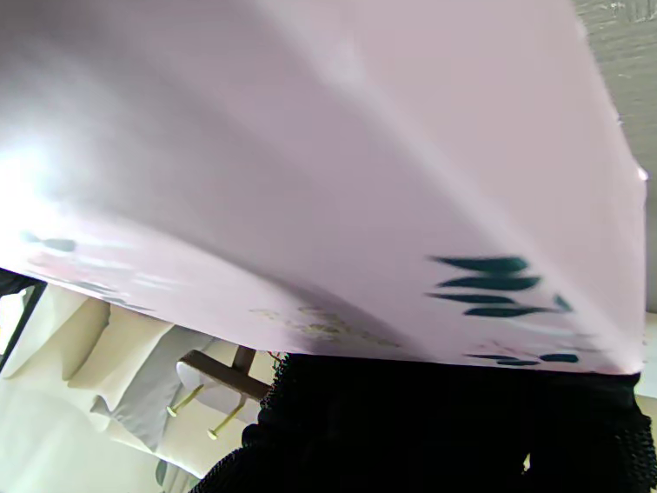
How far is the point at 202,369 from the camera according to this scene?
324 mm

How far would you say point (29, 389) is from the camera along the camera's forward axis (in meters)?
0.781

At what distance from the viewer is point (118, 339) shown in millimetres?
756

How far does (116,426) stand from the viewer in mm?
643

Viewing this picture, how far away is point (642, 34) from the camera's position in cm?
14.6

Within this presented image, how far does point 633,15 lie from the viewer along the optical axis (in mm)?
141

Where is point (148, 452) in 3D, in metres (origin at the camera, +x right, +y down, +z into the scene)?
(-0.228, 0.260, 0.596)

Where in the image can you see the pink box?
[269, 143]

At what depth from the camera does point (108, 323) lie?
2.594 feet

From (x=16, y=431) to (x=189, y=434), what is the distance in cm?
37.5

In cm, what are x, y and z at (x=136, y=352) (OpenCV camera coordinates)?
(-29.1, 16.0, 71.6)

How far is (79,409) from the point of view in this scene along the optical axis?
70.8 cm
